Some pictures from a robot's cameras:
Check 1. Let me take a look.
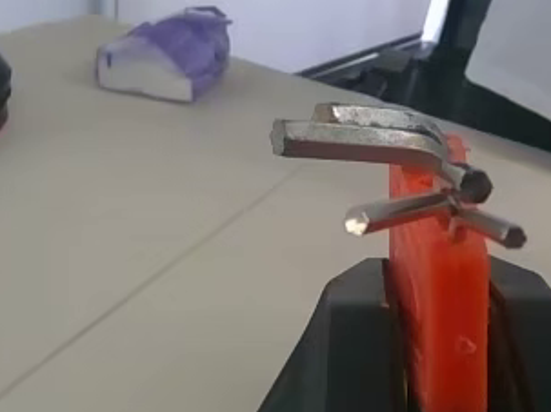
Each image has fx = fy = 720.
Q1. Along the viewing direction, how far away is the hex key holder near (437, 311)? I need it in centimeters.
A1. 6.6 cm.

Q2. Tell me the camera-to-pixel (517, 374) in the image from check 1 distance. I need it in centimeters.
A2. 6.5 cm.

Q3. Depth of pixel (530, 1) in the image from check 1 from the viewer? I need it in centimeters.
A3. 73.6 cm.

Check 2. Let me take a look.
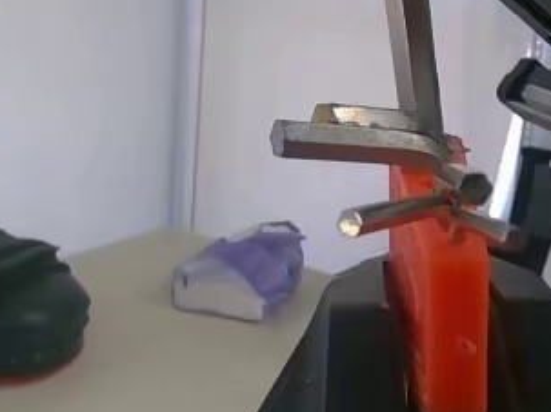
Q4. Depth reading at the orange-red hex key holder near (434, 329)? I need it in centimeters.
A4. 6.8 cm.

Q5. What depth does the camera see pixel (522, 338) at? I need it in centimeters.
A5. 7.1 cm.

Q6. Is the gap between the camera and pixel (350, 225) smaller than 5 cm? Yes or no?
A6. No.

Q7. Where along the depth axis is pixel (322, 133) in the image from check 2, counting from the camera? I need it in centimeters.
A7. 7.7 cm.

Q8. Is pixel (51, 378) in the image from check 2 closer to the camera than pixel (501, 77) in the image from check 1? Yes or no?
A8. Yes.

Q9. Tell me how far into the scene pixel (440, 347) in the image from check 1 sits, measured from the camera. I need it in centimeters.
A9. 6.6 cm.

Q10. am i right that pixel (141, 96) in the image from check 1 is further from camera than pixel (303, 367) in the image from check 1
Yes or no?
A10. Yes.

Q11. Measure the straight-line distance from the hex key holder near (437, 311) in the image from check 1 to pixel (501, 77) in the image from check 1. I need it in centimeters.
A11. 75.3 cm.

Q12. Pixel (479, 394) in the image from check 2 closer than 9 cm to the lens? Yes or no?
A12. Yes.

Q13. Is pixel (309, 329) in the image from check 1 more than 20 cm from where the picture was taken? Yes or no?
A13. No.

